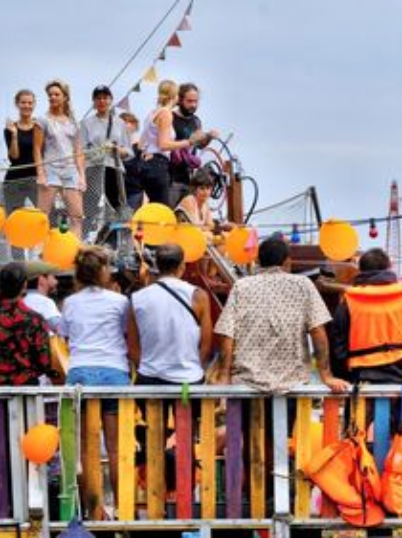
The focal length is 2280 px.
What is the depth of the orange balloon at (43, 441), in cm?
1403.9
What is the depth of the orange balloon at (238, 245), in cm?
1985.9
